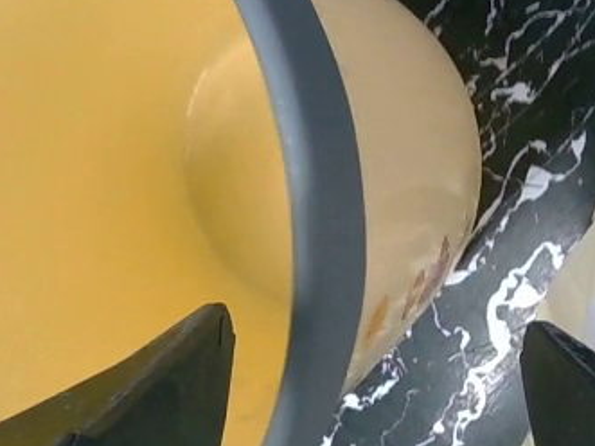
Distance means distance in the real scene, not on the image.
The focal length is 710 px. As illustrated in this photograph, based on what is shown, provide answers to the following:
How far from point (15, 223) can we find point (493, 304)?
24.4 centimetres

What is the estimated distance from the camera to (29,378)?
0.299 metres

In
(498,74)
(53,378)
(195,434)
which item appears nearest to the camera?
(195,434)

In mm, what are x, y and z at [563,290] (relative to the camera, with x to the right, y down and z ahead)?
(113, 29, 288)

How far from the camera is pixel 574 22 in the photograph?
346 mm

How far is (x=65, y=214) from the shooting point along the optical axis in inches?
12.85

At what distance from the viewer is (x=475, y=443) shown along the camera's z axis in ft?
1.318

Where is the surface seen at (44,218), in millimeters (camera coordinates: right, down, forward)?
(-110, -2, 322)

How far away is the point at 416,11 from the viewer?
38.3cm

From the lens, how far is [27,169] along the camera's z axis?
31.9cm

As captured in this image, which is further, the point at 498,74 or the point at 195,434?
the point at 498,74

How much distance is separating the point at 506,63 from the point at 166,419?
311 mm

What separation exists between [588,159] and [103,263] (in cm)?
24.4

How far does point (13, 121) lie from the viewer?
313mm

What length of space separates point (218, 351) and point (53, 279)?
7.89 inches

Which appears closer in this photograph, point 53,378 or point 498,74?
point 53,378

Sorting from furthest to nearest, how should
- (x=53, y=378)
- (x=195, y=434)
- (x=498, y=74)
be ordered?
(x=498, y=74) > (x=53, y=378) > (x=195, y=434)

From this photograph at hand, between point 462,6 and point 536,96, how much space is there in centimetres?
6.2

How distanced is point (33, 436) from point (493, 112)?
32.6cm

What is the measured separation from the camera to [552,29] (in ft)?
1.153

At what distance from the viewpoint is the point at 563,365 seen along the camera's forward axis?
0.355 ft

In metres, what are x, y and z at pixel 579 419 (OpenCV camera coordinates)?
(0.041, 0.029, 0.098)
